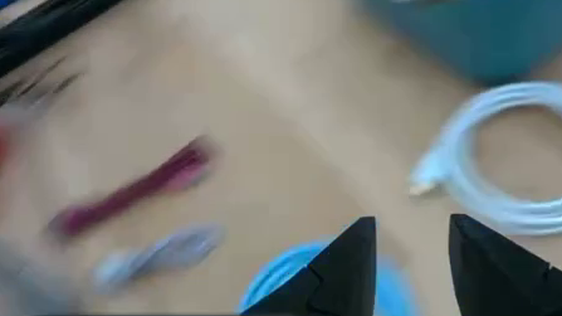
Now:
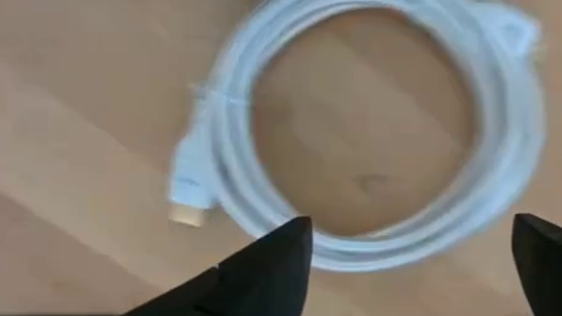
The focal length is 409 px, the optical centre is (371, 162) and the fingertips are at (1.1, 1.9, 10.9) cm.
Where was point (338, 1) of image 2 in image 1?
[513, 100]
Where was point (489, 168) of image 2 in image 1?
out of view
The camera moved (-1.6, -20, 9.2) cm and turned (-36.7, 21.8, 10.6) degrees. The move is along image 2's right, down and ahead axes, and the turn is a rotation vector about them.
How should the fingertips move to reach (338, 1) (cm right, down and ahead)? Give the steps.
In image 1: (513, 100)
Lens distortion: small
Without the rotation = (513, 100) rotated by (36.7, -21.8, -10.6) degrees = (321, -259)
Disparity in y = -259 - 1 = -260 px
Pixels from centre = -259 - 162 = -421 px
Depth = (focal length * move down - pixels from centre * move ahead) / disparity = (409 * (-20) - (-421) * 9.2) / (-260) = (-8180 - (-3873.2)) / (-260) = -4306.8 / (-260) = 16.6 cm
Right of the camera = (x - centre x) * depth / focal length = (338 - 371) * 16.6 / 409 = -1.3 cm
Down from the camera = (y - centre y) * depth / focal length = (1 - 162) * 16.6 / 409 = -6.5 cm
From the fingertips = (right, down, depth) - fingertips = (-1.3, -6.5, 16.6) - (1.1, 1.9, 10.9) = (-2.4, -8.4, 5.7) cm
Between the fingers? no
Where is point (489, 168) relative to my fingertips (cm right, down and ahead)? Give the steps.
In image 1: out of view, so can't triangulate
Estimated depth ≈ 18.8 cm
Right of the camera = (x - centre x) * depth / focal length = (489 - 371) * 18.8 / 409 = 5.4 cm
Down from the camera = (y - centre y) * depth / focal length = (168 - 162) * 18.8 / 409 = 0.3 cm
From the fingertips = (right, down, depth) - fingertips = (5.4, 0.3, 18.8) - (1.1, 1.9, 10.9) = (4.3, -1.6, 7.9) cm
Between the fingers? no
